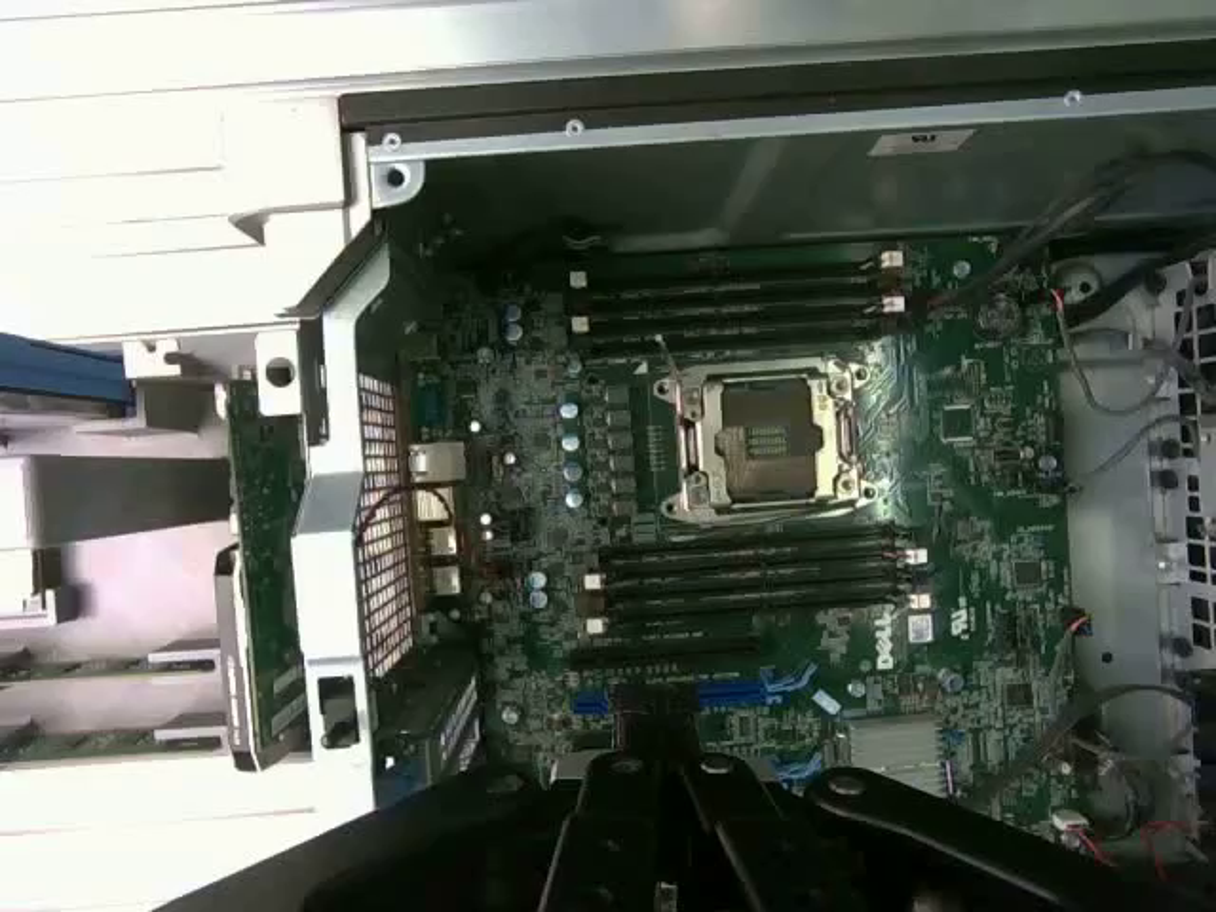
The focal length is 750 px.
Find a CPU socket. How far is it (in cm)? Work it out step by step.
Pixel: (766, 428)
Edge pixels: (678, 446), (855, 434)
Span in pixels = sqrt((855 - 678)^2 + (446 - 434)^2) = 177 px
Physical span: about 8.3 cm
Depth = focal length * physical span / span in pixels = 750 * 8.3 / 177 = 35.2 cm
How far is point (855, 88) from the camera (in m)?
0.21
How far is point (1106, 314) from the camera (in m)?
0.37
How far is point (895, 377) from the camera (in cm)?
35.3
